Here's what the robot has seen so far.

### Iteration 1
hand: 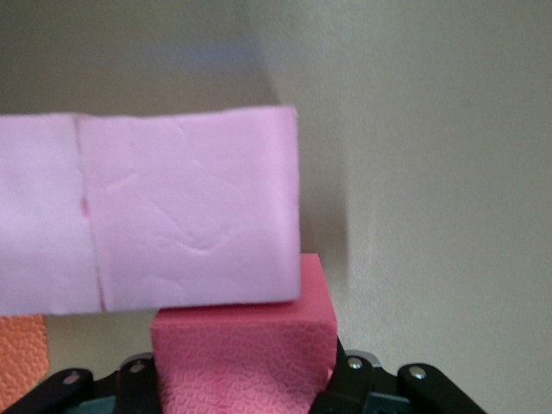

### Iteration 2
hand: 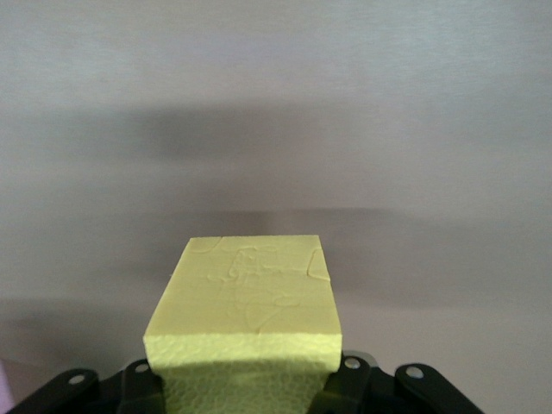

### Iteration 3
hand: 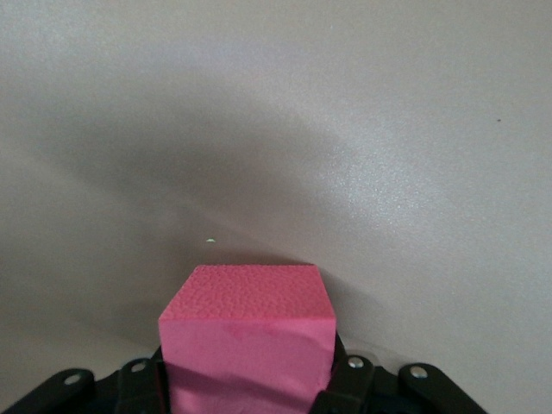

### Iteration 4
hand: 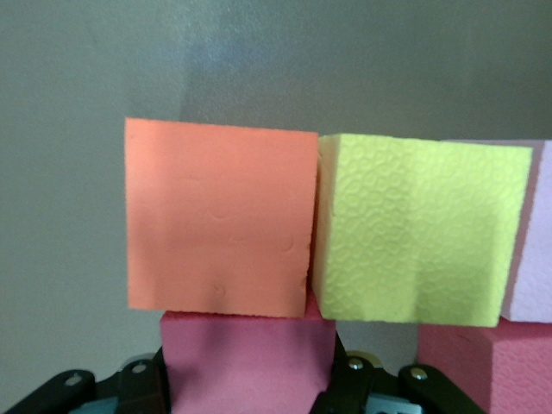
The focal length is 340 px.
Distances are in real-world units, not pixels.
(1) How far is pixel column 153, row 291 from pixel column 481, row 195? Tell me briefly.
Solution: I get 10.3 cm.
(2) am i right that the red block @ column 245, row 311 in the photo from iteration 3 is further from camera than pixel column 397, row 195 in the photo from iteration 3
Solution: no
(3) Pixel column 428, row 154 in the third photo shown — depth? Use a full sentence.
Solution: The camera is 15.7 cm from pixel column 428, row 154 in the third photo shown.
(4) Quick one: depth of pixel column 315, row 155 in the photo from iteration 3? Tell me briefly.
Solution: Roughly 15.8 cm.
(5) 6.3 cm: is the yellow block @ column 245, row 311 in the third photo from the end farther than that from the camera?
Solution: yes
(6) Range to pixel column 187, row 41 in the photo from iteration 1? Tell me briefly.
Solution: It's 14.8 cm away.
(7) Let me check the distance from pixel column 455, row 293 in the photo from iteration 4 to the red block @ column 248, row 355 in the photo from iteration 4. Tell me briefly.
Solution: The distance is about 6.9 cm.
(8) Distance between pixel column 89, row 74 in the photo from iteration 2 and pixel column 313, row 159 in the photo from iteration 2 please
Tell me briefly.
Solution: About 14.3 cm apart.
